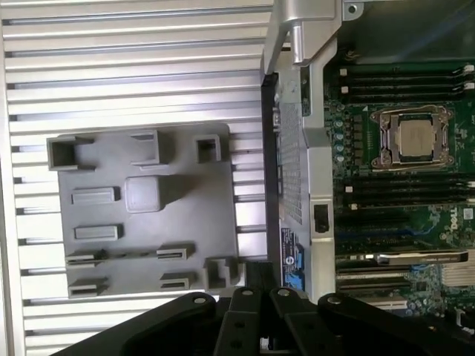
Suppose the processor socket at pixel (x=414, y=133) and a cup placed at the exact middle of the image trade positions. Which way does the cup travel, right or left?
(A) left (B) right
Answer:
B
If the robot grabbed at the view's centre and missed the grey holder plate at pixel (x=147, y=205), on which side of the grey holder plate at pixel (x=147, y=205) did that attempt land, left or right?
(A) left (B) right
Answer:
B
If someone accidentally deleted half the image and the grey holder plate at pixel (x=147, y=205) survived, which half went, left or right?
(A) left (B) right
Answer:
B
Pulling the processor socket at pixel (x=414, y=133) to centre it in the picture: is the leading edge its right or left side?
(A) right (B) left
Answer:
B
